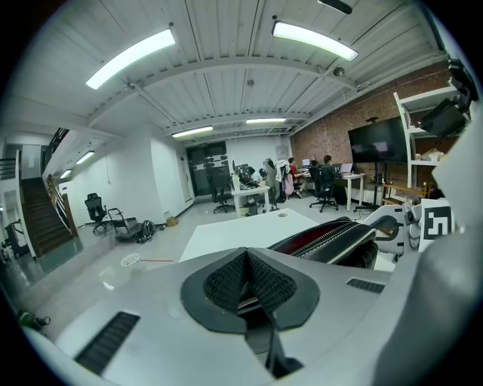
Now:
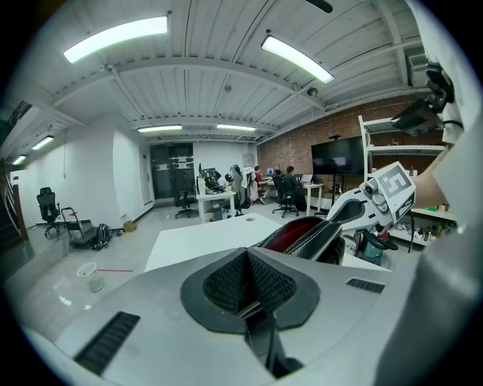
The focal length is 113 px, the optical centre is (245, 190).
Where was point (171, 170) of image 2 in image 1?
[207, 168]
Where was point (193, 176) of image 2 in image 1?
[228, 172]
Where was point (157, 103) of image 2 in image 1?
[185, 109]
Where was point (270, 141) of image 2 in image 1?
[303, 130]
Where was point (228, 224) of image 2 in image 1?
[260, 219]
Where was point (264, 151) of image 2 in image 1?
[298, 142]
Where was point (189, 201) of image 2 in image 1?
[225, 197]
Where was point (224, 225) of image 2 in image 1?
[256, 220]
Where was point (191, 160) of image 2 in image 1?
[225, 157]
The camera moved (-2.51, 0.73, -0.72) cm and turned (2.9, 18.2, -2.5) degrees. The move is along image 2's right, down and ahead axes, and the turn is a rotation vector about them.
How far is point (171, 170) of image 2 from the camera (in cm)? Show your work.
Match in image 1: (207, 168)
Lens distortion: too large to triangulate
Estimated depth ≈ 421.2 cm
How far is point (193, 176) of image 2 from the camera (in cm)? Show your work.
Match in image 1: (228, 172)
Lens distortion: small
Without the rotation = (228, 172) rotated by (-2.9, -18.2, 2.5) degrees = (189, 175)
Disparity in x = 189 − 193 = -4 px, too small to triangulate
Estimated depth ≈ 456.8 cm
